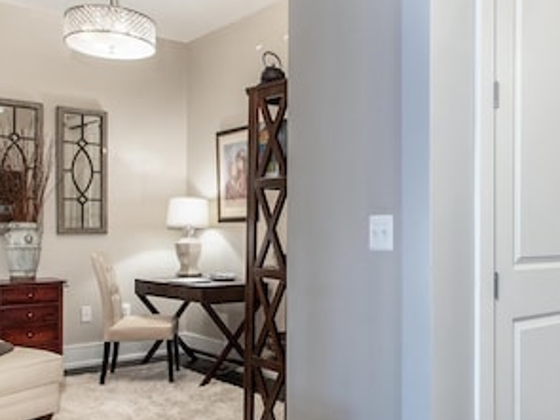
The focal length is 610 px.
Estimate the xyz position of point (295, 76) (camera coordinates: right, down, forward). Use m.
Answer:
(0.07, -0.54, 2.52)

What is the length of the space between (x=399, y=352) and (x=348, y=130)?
0.83m

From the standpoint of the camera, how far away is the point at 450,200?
185 centimetres

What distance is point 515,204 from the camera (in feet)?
6.66

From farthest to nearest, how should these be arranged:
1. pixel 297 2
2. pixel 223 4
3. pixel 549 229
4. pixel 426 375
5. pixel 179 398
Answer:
pixel 223 4, pixel 179 398, pixel 297 2, pixel 549 229, pixel 426 375

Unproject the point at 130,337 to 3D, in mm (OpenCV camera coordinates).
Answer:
(-1093, 961, 4723)

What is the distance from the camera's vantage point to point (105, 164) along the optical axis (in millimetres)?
5618

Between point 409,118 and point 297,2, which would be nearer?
point 409,118

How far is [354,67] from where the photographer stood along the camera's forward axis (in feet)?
7.28

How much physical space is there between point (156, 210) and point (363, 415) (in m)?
4.06

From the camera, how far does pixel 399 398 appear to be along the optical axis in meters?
1.96

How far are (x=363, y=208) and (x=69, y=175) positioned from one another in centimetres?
389

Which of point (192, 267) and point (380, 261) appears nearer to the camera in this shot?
point (380, 261)

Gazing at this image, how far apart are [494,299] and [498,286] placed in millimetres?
51

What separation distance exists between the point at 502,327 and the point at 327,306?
0.67 meters

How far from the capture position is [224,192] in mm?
5438

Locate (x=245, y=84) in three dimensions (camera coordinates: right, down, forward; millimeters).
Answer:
(-258, -1042, 5278)

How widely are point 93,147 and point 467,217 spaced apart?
14.1 ft

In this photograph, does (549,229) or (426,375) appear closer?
(426,375)

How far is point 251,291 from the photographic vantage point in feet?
9.81

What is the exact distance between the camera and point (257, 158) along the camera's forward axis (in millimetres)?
2959

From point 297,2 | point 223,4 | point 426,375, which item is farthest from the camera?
point 223,4

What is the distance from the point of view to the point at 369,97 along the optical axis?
2.14 metres
